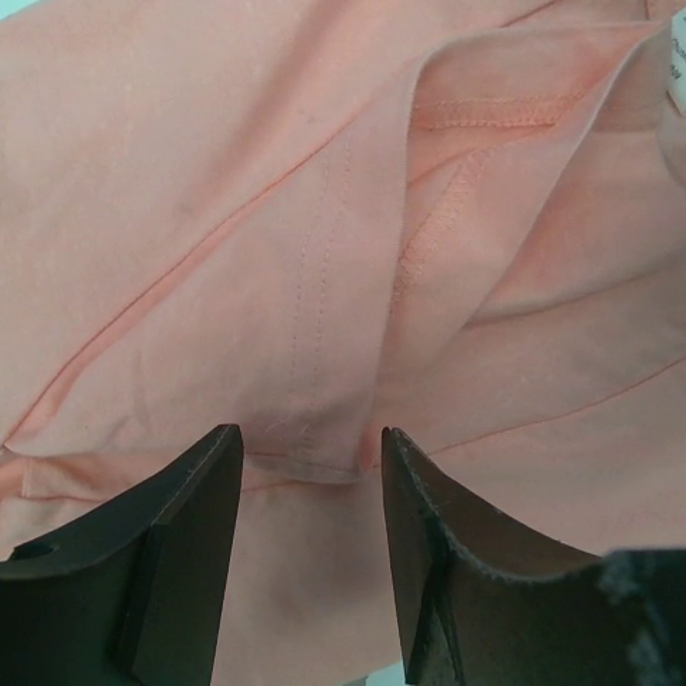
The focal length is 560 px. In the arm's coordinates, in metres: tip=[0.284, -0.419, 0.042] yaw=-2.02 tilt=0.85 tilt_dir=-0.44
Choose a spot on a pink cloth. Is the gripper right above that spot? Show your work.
Pink cloth: at (313, 222)
Spot straight below the gripper: (311, 433)
Gap right in the image ≈ 0.001 m
Gap up in the image ≈ 0.058 m
Image right, in the arm's axes = (cos(yaw), sin(yaw)) = (cos(-2.02), sin(-2.02)) = (-0.434, -0.901)
Image up, in the arm's axes = (-sin(yaw), cos(yaw)) = (0.901, -0.434)
Move = gap right · image right + gap up · image up = 0.001 · (-0.434, -0.901) + 0.058 · (0.901, -0.434) = (0.052, -0.026) m
New position = tip + move = (0.284, -0.419) + (0.052, -0.026) = (0.336, -0.445) m
Distance to move = √(0.052² + (-0.026)²) = 0.058 m
Lined up (within 0.02 m)? 0.058 ≥ 0.02, so no
